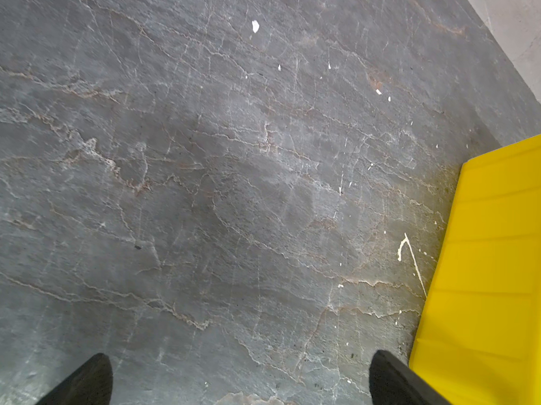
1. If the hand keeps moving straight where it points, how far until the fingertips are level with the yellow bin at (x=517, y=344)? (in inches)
~1.8 inches
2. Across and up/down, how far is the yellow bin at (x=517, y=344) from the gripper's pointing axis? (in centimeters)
16.2 centimeters to the right, 4.0 centimeters down
